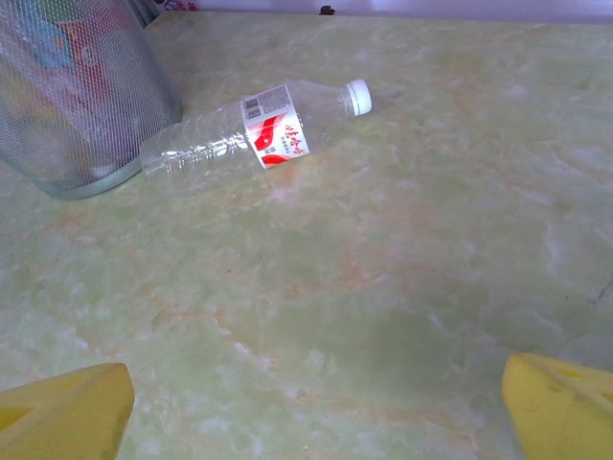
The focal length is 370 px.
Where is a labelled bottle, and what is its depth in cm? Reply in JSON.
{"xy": [224, 146], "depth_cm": 34.5}
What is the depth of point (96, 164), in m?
0.41
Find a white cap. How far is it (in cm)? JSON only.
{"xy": [358, 90], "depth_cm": 34.9}
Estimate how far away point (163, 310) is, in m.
0.32
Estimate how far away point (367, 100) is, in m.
0.35
